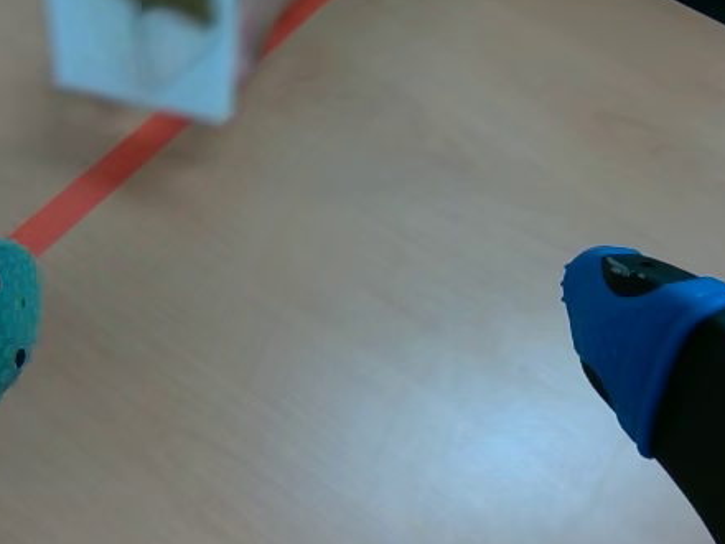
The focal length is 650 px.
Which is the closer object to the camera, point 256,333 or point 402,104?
point 256,333

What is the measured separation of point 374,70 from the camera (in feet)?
1.45

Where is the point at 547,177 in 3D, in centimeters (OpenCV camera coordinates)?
(12.1, -6.2, 41.8)

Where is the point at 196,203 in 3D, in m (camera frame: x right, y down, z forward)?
(-0.093, -0.038, 0.361)

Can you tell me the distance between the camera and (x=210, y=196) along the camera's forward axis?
36.5 centimetres

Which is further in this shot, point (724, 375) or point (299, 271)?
point (299, 271)

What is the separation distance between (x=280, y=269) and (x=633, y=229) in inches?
8.86

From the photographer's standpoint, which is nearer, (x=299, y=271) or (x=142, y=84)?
(x=142, y=84)

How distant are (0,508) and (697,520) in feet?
1.05

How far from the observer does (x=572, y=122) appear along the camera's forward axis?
449 millimetres

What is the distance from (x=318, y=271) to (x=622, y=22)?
1.170 feet

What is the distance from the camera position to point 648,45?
51.1cm

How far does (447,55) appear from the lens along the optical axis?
46.4cm

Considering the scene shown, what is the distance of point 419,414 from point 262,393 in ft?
0.25

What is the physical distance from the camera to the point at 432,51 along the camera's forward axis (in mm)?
462

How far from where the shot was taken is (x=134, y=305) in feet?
1.06

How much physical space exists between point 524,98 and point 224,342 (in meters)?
0.28

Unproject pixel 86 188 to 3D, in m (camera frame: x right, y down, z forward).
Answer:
(-0.152, -0.046, 0.353)

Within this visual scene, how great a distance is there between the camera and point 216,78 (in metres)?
0.30

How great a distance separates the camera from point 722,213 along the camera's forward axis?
42.8 cm

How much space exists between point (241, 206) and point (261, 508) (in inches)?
6.45

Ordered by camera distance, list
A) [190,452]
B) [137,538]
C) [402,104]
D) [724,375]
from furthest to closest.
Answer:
[402,104], [190,452], [137,538], [724,375]

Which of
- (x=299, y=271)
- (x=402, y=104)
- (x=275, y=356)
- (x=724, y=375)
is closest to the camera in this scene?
(x=724, y=375)
